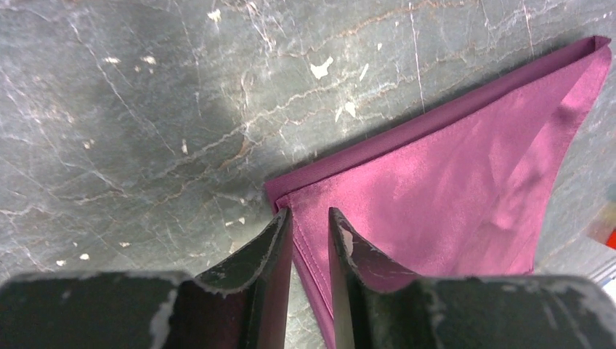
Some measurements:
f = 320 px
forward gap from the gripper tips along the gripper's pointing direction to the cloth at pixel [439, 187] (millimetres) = 40
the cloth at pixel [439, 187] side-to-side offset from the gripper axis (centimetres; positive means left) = -8.3
